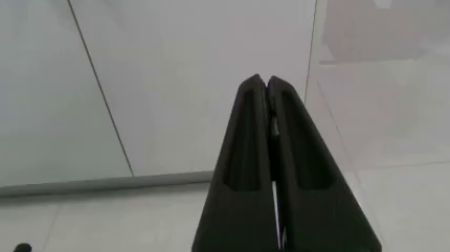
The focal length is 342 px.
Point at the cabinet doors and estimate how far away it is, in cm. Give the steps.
Pixel: (170, 34)
Edge pixels: (85, 41), (309, 41)
Size in the image = 309 - 85 = 224 px
Real size: about 37.8 cm
Distance from the camera = focal length * real size / size in the image = 342 * 37.8 / 224 = 57.7 cm
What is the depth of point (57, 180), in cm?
79.1
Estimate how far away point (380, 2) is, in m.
1.17
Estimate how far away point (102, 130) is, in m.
0.70
